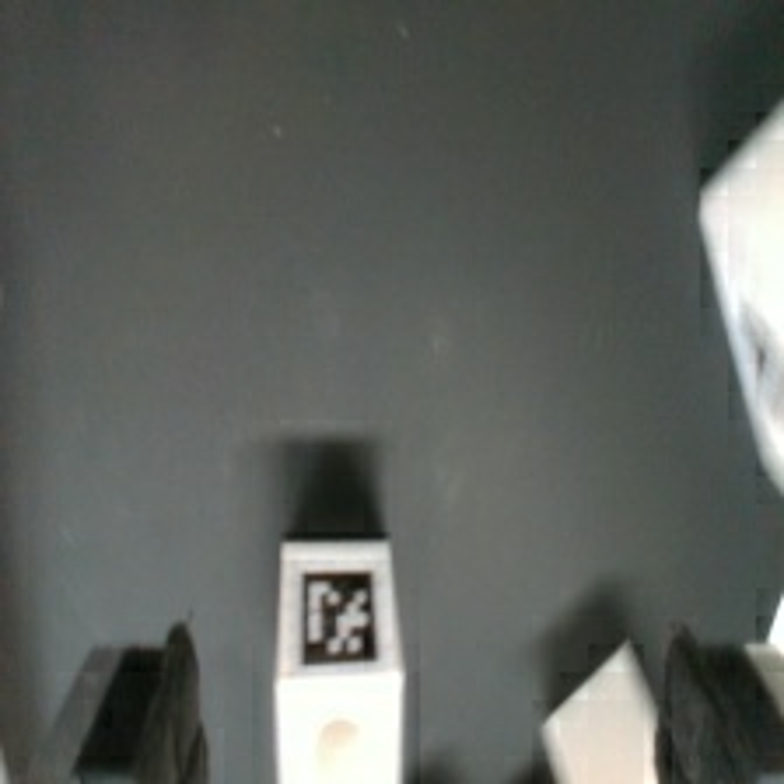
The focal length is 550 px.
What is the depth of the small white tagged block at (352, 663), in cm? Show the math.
Actual size ~ 3.1 cm
Edge pixels: (278, 663), (400, 663)
Apparent size = 400 - 278 = 122 px
Depth = focal length * actual size / apparent size = 550 * 3.1 / 122 = 14.0 cm
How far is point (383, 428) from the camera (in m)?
0.15
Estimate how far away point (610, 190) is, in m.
0.14
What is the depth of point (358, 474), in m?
0.16
